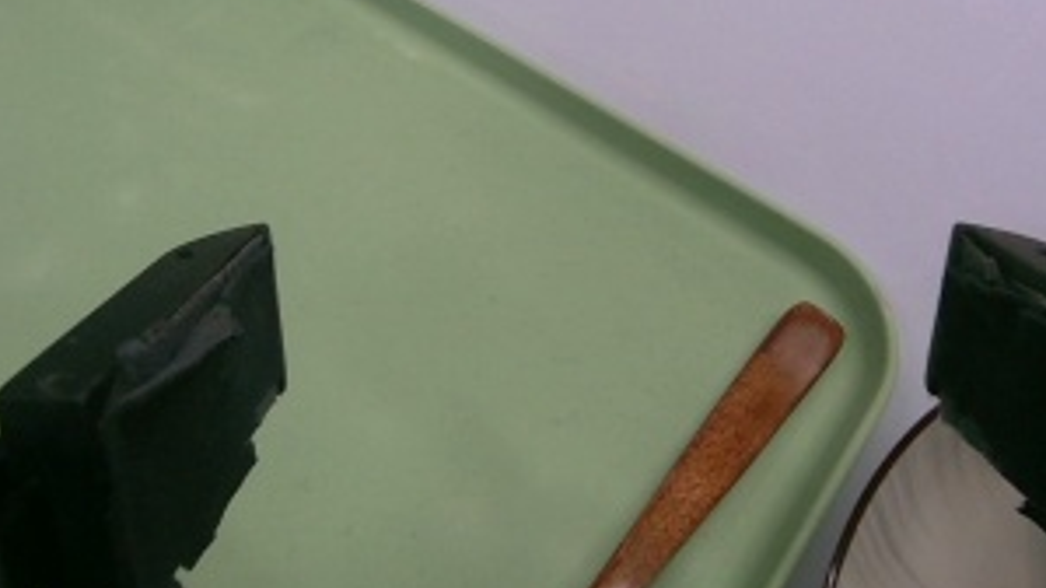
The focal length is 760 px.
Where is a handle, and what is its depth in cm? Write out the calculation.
Position in the image: (708, 470)
Opposite edges: (676, 462), (722, 499)
Apparent size = √((722 - 676)² + (499 - 462)²) = 59 px
Actual size ≈ 1.3 cm
Distance from the camera = focal length · actual size / apparent size = 760 · 1.3 / 59 = 16.7 cm
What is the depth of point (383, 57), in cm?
25.7
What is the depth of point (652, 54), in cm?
26.2
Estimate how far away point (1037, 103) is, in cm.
24.8
